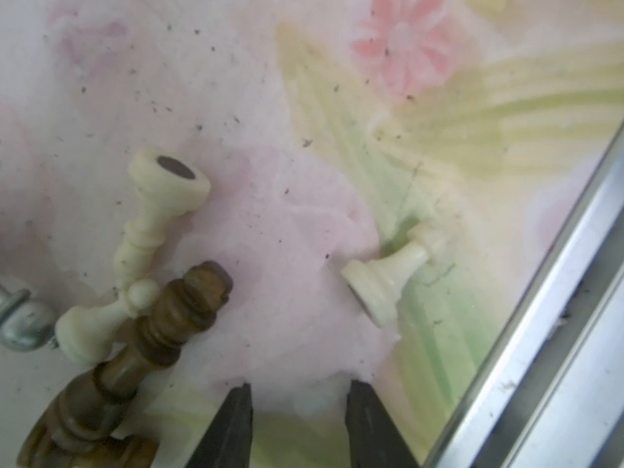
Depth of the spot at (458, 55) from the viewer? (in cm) 9.0
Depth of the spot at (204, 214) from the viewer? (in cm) 9.2
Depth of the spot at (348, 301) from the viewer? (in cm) 9.6
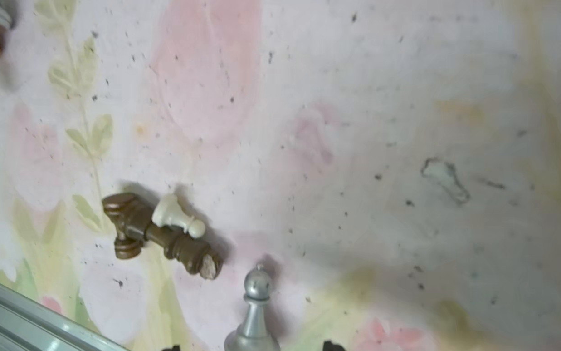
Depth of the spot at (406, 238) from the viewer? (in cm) 11.9
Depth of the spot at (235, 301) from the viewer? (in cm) 14.9
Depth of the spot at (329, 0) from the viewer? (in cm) 11.2
